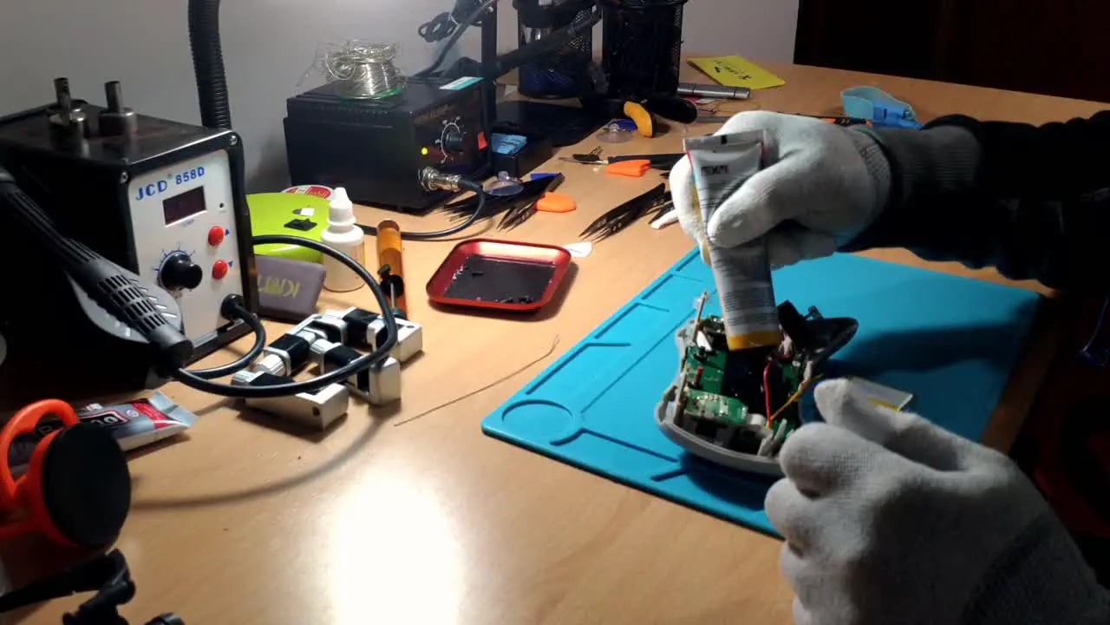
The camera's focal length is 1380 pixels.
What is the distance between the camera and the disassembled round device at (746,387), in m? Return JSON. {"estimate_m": 0.816}
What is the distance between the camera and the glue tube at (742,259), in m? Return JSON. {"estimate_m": 0.844}
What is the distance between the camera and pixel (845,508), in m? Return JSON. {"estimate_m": 0.649}
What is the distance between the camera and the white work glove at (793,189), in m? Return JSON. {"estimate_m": 0.834}
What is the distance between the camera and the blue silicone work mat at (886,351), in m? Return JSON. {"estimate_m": 0.906}
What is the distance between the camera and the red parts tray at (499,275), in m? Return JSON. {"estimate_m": 0.996}
